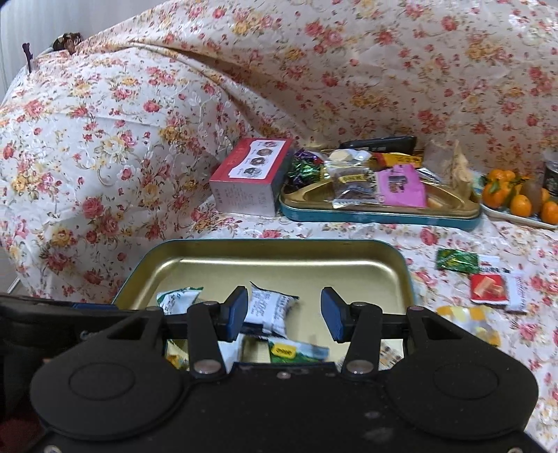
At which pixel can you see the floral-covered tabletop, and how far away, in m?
(453, 240), 0.286 m

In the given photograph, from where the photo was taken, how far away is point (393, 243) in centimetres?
30.9

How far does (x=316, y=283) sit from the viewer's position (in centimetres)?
27.5

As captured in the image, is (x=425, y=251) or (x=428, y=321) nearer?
(x=428, y=321)

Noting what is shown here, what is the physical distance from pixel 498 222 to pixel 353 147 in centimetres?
27.6

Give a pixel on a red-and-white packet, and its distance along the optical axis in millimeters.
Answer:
(495,287), 212 millimeters

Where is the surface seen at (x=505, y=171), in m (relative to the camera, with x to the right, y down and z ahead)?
(0.415, -0.107, 0.353)

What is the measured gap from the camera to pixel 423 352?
5.6 cm

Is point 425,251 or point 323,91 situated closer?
point 425,251

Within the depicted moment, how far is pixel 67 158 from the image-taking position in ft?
0.742

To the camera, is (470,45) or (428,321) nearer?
(428,321)

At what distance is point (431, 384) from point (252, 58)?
1.512 ft

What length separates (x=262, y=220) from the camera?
0.378 metres

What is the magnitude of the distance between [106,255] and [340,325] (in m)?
0.305

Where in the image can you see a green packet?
(457, 260)

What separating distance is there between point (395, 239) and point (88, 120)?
439mm

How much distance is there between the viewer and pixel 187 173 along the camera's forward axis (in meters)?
0.375

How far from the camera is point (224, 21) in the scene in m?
0.330

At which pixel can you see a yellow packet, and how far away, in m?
(470, 322), 0.188 m

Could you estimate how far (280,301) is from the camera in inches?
9.31

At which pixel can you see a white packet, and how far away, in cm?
(268, 307), 22.9 cm

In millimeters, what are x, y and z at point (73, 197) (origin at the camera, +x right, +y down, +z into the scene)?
(-244, -35, 224)
